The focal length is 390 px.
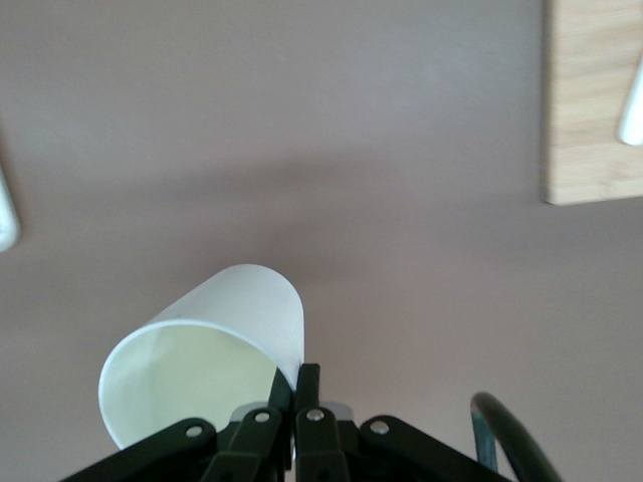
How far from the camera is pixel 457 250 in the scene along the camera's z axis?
40.0cm

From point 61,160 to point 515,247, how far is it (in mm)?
481

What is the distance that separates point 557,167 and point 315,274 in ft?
0.84

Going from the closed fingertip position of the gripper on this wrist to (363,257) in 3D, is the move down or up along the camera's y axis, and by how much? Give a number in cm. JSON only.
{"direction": "up", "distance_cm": 4.4}

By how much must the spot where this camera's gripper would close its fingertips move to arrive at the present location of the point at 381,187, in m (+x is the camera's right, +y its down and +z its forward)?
(0.068, -0.115, 0.223)

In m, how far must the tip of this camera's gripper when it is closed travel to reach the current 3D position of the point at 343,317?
0.27

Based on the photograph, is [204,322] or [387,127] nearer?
[204,322]

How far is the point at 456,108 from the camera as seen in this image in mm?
360

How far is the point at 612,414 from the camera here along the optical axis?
1.455ft

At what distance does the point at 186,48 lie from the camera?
14.29 inches

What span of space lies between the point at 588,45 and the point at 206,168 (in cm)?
36.3

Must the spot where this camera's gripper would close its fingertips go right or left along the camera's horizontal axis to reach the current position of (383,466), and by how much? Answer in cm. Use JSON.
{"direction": "right", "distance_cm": 2.7}

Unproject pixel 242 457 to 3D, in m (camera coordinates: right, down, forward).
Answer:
(-0.019, 0.051, 0.092)

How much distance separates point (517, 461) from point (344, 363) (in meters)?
0.37

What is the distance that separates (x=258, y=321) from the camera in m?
0.15

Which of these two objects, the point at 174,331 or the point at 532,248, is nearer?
the point at 174,331

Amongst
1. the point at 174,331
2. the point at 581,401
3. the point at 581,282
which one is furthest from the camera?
the point at 581,401

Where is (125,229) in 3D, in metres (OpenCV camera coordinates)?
(-0.218, -0.014, 0.423)

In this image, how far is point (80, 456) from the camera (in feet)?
1.74

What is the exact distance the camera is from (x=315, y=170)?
0.39 metres

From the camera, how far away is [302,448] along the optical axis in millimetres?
97

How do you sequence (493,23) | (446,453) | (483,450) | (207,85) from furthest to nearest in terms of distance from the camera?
(207,85) → (493,23) → (483,450) → (446,453)

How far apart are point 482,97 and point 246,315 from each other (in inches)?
12.48

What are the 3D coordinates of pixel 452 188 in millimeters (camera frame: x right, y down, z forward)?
(127, -54, 382)

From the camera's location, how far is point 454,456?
9.6cm

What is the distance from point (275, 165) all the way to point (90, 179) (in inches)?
7.89

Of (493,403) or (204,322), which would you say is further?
(204,322)
